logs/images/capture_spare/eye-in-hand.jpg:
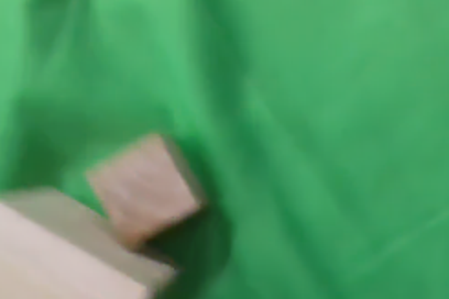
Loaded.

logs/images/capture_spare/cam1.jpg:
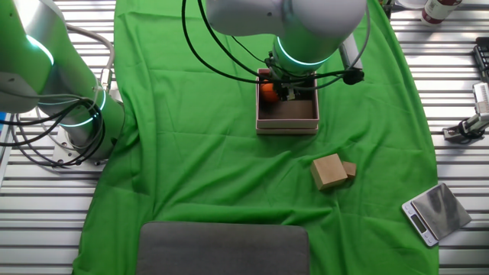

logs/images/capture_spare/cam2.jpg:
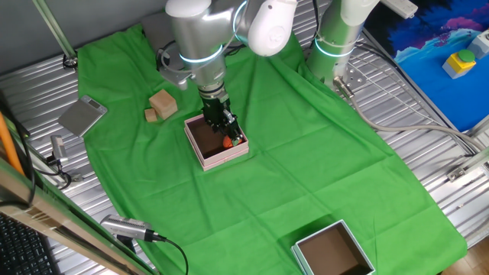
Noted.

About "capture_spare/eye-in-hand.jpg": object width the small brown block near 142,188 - 3.2 cm
